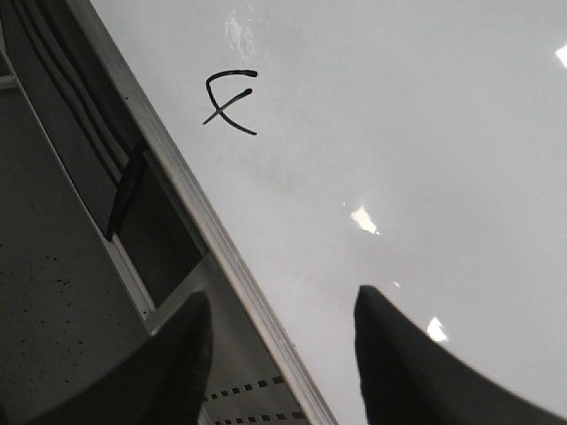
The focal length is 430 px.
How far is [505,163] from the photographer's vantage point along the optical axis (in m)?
0.288

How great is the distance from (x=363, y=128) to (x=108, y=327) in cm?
95.1

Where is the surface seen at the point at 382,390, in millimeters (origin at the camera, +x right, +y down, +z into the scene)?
(20, 40, 92)

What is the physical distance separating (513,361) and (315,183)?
178 mm

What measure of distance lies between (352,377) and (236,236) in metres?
0.136

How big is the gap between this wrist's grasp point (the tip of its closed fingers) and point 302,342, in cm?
22.6

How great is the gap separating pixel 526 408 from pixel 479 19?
0.955ft

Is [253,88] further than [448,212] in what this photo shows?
Yes

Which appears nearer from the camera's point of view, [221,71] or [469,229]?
[469,229]

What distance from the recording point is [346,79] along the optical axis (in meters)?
0.321

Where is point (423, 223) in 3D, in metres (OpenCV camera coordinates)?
(0.095, 0.014, 0.304)

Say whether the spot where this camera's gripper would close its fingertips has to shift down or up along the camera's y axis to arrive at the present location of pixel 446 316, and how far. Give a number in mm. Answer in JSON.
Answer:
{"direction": "down", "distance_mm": 46}

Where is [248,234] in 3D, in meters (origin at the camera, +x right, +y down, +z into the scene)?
(-0.031, 0.025, 0.344)

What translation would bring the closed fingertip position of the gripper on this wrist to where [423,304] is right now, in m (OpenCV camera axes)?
(0.094, 0.039, 0.187)

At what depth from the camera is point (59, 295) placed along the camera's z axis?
103.9 cm

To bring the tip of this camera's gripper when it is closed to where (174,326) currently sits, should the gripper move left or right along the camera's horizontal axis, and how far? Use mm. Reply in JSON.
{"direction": "left", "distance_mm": 25}

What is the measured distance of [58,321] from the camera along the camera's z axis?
1011 millimetres

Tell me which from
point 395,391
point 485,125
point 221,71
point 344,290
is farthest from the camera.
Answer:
point 221,71

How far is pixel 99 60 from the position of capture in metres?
0.380

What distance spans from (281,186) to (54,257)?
0.940 meters

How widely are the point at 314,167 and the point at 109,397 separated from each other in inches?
10.68

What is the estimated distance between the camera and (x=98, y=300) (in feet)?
3.511

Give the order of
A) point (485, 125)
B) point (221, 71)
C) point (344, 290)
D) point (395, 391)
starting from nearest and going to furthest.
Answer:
point (395, 391) → point (485, 125) → point (344, 290) → point (221, 71)

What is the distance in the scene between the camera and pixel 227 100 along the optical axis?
0.350 m

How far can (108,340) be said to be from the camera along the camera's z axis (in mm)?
1040

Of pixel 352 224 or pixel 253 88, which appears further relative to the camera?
pixel 253 88

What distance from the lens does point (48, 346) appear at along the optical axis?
97.7 centimetres
